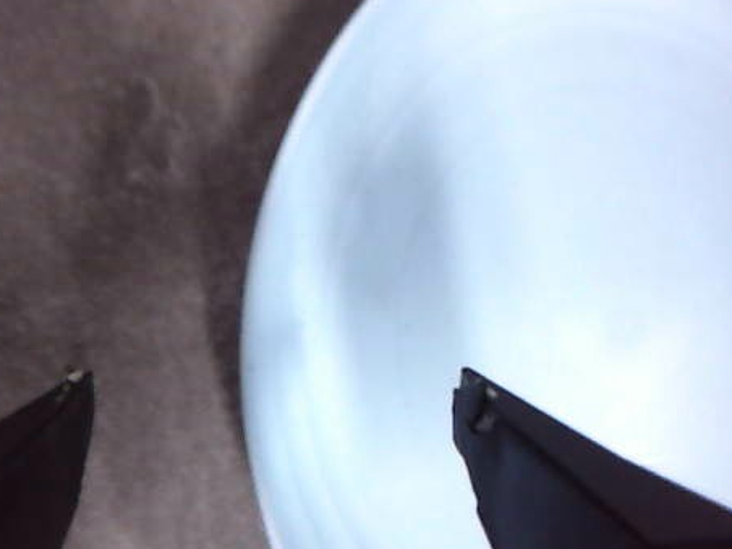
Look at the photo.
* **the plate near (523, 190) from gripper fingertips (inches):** 3
